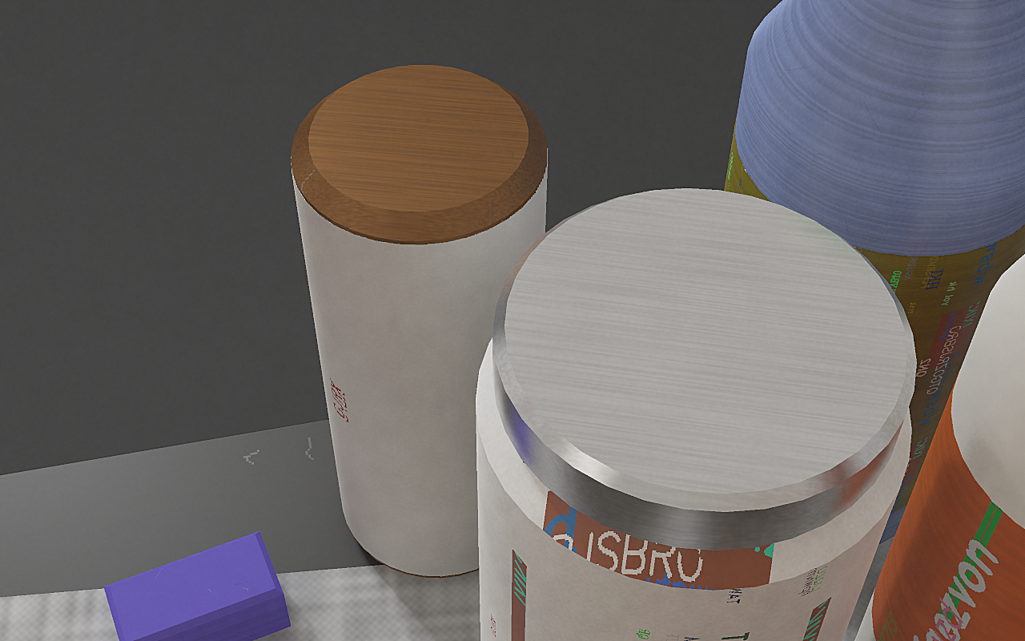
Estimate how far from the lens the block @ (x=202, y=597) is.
~348 millimetres.
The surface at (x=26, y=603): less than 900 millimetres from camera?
Yes.
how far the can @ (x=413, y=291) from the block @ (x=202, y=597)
~112 millimetres.
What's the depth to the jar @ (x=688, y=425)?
~224 millimetres.
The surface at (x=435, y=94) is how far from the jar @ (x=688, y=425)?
~107 millimetres.
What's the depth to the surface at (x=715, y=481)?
~217 millimetres.
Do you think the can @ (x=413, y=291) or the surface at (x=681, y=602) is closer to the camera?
The surface at (x=681, y=602).
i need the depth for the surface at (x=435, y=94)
~297 millimetres.
